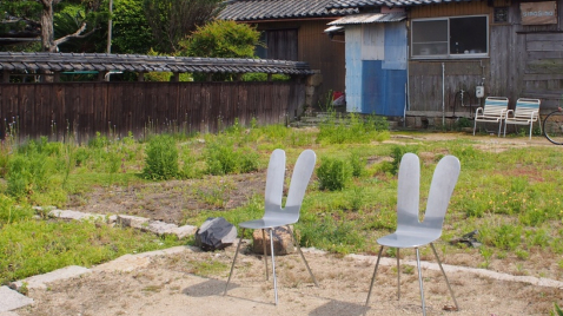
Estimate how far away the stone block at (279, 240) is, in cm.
567.2
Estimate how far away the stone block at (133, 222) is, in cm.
657.8
